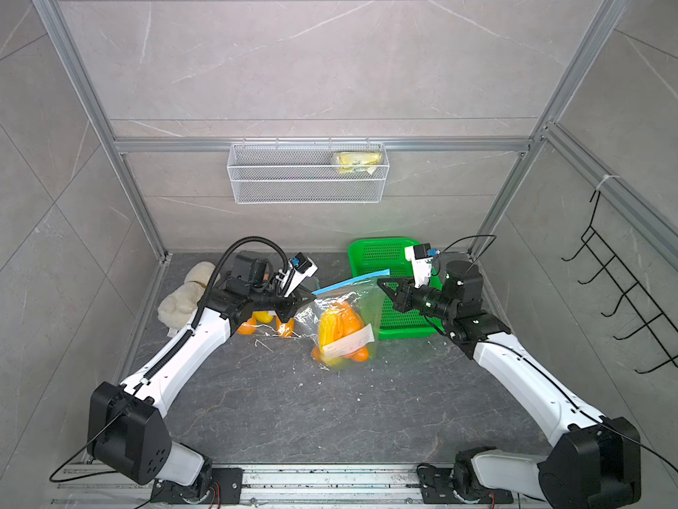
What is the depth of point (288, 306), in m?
0.691
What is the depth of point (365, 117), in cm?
89.7
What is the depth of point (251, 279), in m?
0.626
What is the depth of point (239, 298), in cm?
59.2
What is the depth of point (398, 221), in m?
1.155
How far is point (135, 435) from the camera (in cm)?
41.1
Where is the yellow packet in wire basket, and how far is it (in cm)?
(349, 162), 86.4 cm
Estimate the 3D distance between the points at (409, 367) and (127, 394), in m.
0.751
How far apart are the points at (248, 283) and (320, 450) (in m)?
0.475
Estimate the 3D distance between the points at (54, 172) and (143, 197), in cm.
35.4
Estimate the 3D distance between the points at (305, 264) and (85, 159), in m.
0.662
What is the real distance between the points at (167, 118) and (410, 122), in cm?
66.3
